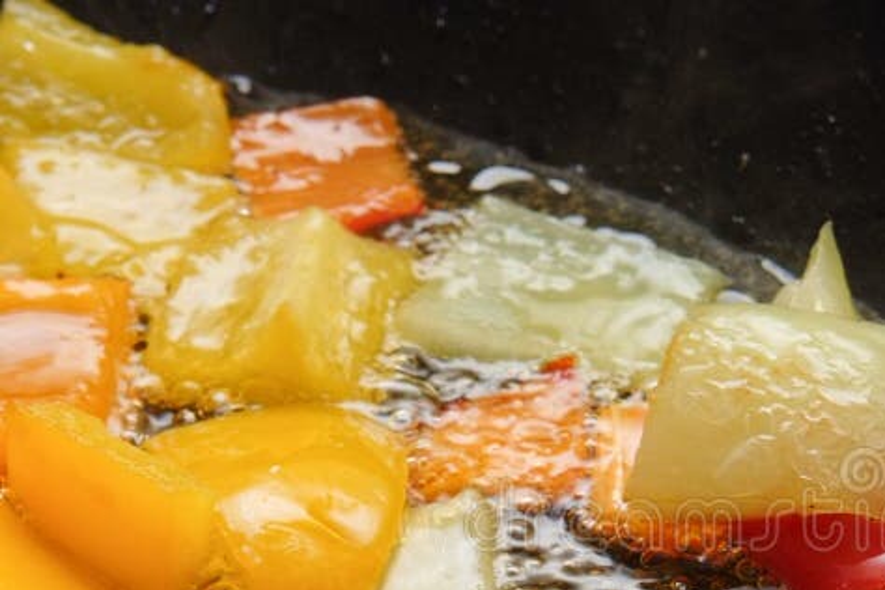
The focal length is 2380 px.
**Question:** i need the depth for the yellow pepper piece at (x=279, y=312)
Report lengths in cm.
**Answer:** 30.7 centimeters.

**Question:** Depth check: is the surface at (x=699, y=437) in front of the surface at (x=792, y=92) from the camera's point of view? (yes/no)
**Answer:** Yes.

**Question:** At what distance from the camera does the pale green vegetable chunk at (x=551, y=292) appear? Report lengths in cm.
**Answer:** 33.2 centimeters.

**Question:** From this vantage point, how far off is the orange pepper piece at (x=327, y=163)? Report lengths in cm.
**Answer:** 35.3 centimeters.

